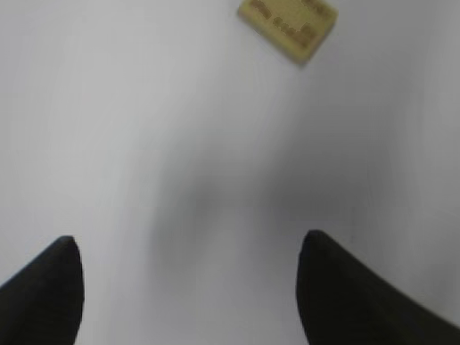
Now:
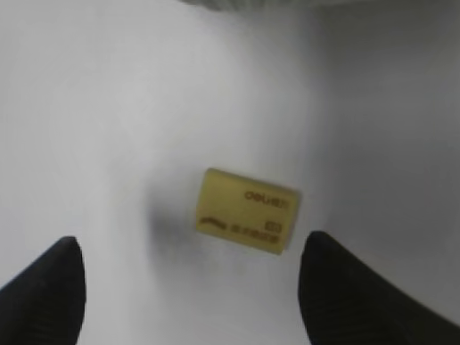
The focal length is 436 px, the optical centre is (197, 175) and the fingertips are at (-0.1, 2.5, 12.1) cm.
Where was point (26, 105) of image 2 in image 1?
out of view
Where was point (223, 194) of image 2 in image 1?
out of view
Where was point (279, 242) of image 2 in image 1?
[307, 48]
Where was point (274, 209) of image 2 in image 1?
[315, 16]
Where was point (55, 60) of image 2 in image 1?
out of view
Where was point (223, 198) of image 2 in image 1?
out of view
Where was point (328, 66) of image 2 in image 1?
out of view
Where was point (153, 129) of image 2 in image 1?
out of view
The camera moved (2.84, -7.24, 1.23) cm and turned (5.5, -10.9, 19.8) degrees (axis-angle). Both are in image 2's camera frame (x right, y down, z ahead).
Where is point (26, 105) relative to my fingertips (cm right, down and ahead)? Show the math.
Match in image 1: out of view, so can't triangulate
Depth by eye ≈ 15.9 cm
Right of the camera = (x − centre x) × depth / focal length = (26 − 197) × 15.9 / 436 = -6.2 cm
Down from the camera = (y − centre y) × depth / focal length = (105 − 175) × 15.9 / 436 = -2.6 cm
Offset = (right, down, depth) − fingertips = (-6.2, -2.6, 15.9) − (-0.1, 2.5, 12.1) = (-6.1, -5.1, 3.8) cm
If I closed now, would that point be between the fingertips? no
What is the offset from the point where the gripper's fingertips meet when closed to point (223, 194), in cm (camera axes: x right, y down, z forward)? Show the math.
Match in image 1: out of view, so can't triangulate
Depth by eye ≈ 15.0 cm
Right of the camera = (x − centre x) × depth / focal length = (223 − 197) × 15.0 / 436 = 0.9 cm
Down from the camera = (y − centre y) × depth / focal length = (194 − 175) × 15.0 / 436 = 0.7 cm
Offset = (right, down, depth) − fingertips = (0.9, 0.7, 15.0) − (-0.1, 2.5, 12.1) = (1.0, -1.8, 2.9) cm
If I closed now, would that point be between the fingertips? no
